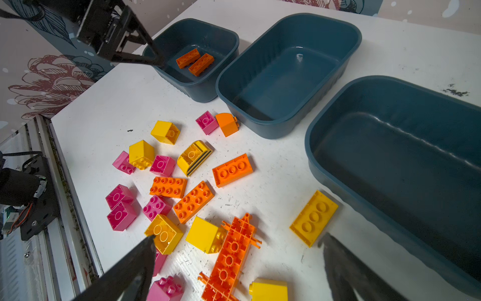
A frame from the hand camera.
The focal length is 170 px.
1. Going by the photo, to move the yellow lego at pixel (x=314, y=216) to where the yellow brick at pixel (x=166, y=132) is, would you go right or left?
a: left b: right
a
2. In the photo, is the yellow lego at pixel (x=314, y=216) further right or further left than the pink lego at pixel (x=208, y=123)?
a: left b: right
b
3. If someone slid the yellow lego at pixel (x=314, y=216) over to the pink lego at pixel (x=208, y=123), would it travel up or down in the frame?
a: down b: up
b
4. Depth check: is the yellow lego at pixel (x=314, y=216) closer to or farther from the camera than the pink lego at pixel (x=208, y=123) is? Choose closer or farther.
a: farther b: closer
b
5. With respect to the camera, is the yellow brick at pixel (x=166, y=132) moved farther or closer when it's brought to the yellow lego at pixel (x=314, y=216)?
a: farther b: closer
b
